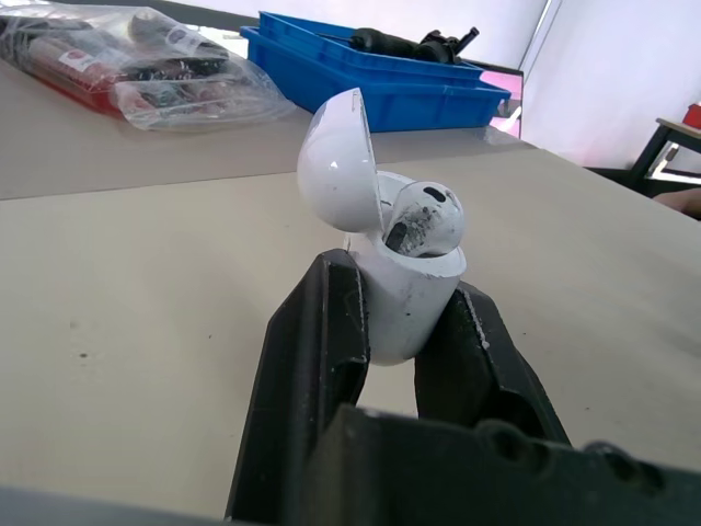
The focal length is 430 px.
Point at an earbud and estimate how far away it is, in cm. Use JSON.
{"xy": [427, 224], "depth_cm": 7.0}
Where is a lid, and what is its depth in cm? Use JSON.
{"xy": [336, 172], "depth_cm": 6.5}
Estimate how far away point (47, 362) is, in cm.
16.5
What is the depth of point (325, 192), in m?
0.067
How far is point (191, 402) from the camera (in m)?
0.163
